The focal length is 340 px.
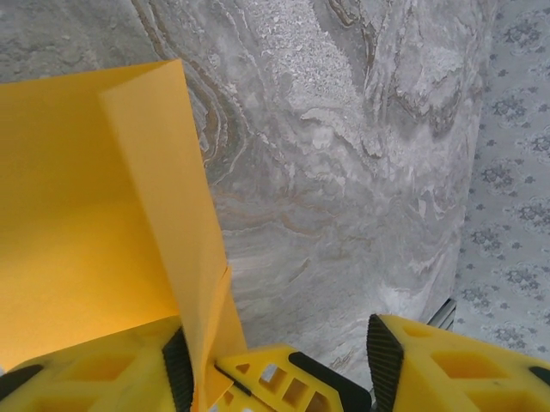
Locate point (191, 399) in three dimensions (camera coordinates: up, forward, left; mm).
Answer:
(-49, 85, 22)

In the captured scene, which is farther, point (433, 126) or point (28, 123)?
point (433, 126)

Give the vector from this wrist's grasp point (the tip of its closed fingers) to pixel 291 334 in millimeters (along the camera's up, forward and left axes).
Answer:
(-57, 150, -8)

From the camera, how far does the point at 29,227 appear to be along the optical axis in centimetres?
10.3

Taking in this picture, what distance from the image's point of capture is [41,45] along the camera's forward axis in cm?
10.6

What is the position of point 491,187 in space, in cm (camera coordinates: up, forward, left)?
(3.3, 58.5, -37.2)

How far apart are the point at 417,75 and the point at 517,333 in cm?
53.1

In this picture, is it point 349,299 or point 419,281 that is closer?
point 349,299

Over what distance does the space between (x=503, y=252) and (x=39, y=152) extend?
0.684 m

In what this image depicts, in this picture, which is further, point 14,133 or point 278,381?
point 278,381

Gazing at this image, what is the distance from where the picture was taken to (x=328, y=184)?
9.58 inches

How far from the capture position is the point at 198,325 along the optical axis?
3.67 inches

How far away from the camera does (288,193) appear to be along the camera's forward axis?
8.30 inches

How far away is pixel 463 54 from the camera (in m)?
0.424

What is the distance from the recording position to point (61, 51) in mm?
110

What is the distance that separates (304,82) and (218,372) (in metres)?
0.165

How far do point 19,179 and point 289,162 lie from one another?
0.137 meters

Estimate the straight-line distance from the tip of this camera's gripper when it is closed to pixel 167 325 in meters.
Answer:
0.031

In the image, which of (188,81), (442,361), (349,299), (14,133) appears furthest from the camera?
(349,299)

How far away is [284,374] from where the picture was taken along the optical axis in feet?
0.495

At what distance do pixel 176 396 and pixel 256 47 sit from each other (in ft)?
0.516

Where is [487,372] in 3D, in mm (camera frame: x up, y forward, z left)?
(-32, 63, -40)

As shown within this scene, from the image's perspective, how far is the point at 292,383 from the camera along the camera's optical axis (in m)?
0.150

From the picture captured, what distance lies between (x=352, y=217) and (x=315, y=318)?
8.6 cm

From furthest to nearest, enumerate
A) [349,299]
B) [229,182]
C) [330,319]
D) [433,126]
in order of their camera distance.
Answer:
1. [433,126]
2. [349,299]
3. [330,319]
4. [229,182]

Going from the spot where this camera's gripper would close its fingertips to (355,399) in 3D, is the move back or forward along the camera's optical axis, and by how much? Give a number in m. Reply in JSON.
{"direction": "forward", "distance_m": 0.047}

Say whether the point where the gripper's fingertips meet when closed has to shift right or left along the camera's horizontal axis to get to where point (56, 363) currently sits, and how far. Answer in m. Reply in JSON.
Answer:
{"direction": "left", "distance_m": 0.044}
